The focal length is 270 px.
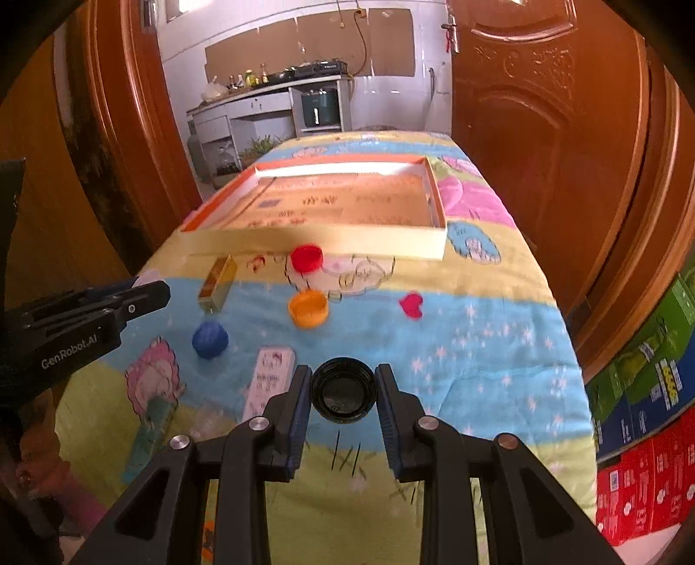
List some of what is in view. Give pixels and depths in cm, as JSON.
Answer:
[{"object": "wooden door", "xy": [543, 131], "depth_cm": 41.3}, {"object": "gold box", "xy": [218, 284], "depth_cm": 22.6}, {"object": "teal tube", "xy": [150, 428], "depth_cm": 13.8}, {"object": "red cap", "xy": [306, 257], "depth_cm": 24.6}, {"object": "black cap", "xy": [343, 390], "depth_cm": 11.3}, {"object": "blue cap", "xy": [210, 339], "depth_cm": 18.6}]

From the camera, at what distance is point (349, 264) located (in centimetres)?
24.6

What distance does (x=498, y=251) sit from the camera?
0.799 feet

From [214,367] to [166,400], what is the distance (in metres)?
0.049

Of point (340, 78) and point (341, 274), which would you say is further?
point (340, 78)

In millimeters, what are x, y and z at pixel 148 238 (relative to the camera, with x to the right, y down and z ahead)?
(-311, -103, 327)

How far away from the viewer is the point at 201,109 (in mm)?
1361

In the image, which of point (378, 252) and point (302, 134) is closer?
point (378, 252)

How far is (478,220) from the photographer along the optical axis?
285 mm

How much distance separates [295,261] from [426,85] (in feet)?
7.238

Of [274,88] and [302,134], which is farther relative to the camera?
[302,134]

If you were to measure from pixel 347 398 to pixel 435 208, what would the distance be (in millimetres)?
241

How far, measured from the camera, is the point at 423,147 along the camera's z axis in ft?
1.660

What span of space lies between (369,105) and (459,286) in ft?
7.081

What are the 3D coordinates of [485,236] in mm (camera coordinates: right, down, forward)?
(157, -75, 263)

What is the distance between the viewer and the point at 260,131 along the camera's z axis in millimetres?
1761

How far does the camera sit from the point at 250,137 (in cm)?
176.5

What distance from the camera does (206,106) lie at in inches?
52.96
